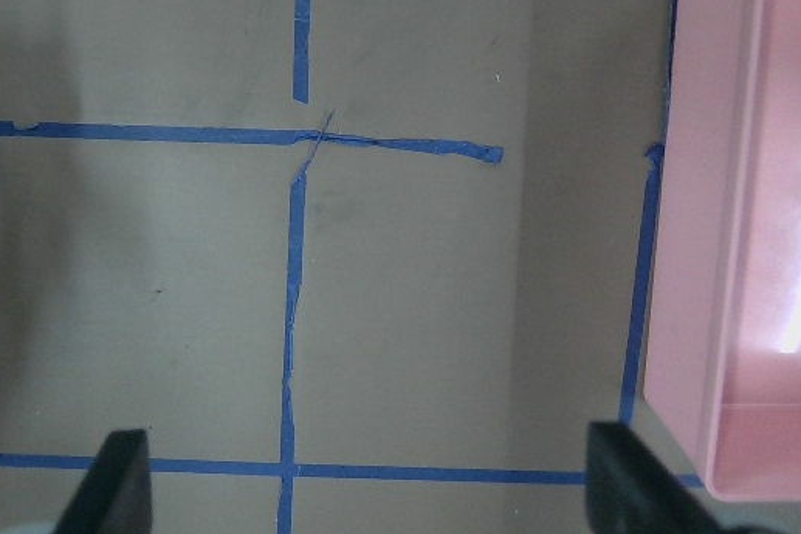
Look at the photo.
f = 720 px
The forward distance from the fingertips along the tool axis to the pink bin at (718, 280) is 0.24 meters.
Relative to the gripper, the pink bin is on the right.
